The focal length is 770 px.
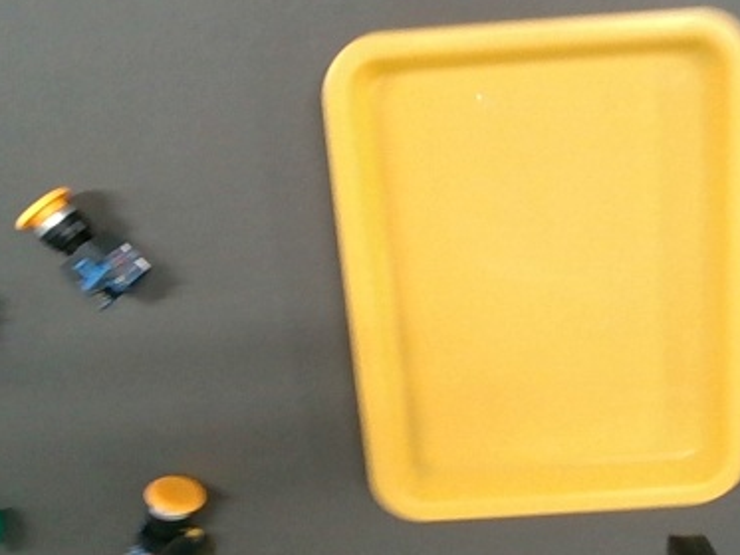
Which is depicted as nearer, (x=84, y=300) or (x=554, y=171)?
(x=554, y=171)

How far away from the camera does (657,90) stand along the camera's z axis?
478 mm

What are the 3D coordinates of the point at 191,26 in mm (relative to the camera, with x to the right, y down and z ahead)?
(-113, -162, 518)

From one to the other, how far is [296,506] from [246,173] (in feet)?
0.83

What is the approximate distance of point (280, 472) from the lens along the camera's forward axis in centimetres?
59.0

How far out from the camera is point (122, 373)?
589 mm

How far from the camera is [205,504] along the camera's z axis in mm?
606

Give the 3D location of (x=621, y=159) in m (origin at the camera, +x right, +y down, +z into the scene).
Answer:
(0.167, -0.078, 0.492)

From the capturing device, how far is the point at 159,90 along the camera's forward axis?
0.53 metres

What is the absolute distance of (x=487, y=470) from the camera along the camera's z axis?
0.56m

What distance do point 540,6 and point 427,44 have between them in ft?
0.26

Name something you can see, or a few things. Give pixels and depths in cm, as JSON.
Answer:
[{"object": "yellow button", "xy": [175, 498], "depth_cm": 58.5}, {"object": "yellow tray", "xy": [540, 270], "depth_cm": 51.9}]

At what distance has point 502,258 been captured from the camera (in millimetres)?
521

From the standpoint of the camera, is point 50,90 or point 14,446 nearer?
point 50,90

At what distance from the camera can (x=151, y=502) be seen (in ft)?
1.92

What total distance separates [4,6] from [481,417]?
0.42 metres

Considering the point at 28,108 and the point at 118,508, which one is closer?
the point at 28,108

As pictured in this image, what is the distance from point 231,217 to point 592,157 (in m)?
0.25
